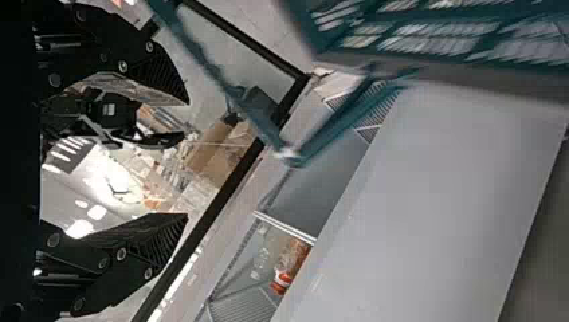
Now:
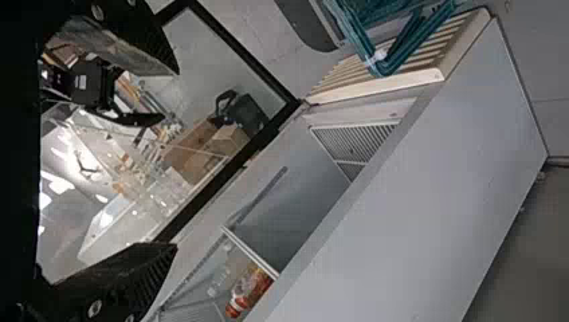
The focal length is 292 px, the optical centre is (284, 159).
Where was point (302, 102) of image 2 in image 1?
[311, 76]
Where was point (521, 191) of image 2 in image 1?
[562, 118]
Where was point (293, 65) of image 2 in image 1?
[295, 44]
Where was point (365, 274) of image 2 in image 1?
[407, 222]
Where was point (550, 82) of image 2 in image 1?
out of view
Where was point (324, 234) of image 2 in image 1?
[357, 186]
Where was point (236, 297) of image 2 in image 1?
[280, 273]
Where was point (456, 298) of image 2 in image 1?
[509, 238]
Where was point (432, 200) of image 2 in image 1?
[465, 138]
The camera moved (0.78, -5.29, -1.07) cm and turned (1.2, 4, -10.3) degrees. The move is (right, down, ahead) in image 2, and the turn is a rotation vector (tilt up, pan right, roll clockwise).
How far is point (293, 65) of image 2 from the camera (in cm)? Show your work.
Same point in image 1: (295, 44)
Lens distortion: small
Without the rotation = (295, 44) rotated by (-1.2, -4, 10.3) degrees = (294, 53)
Disparity in y = 53 - 65 = -12 px
Pixels from centre = 53 - 159 = -106 px
Depth = (focal length × move down - pixels from centre × move ahead) / disparity = (292 × (-5.29) - (-106) × (-1.07)) / (-12) = (-1544.68 - 113.42) / (-12) = -1658.1 / (-12) = 138.2 cm
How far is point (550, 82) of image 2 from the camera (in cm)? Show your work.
Same point in image 1: out of view, so can't triangulate
Estimated depth ≈ 70.1 cm
